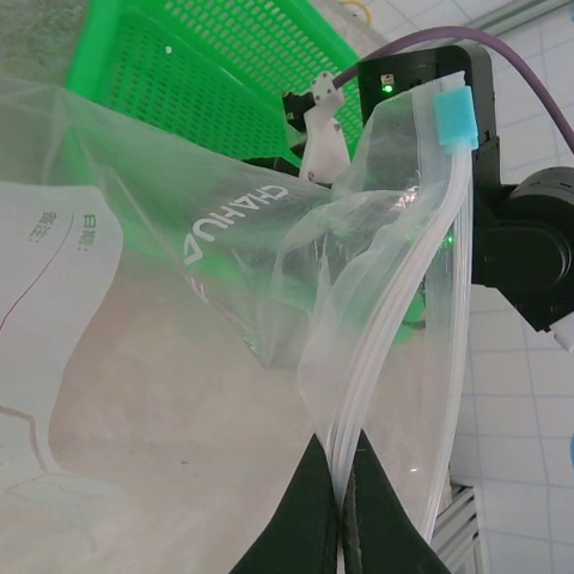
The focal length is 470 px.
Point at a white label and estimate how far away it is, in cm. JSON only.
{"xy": [35, 248], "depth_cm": 29.0}
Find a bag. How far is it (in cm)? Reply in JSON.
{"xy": [178, 310], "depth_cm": 37.3}
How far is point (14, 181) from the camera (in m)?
0.298
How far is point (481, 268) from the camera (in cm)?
23.9
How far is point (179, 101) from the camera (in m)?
0.397
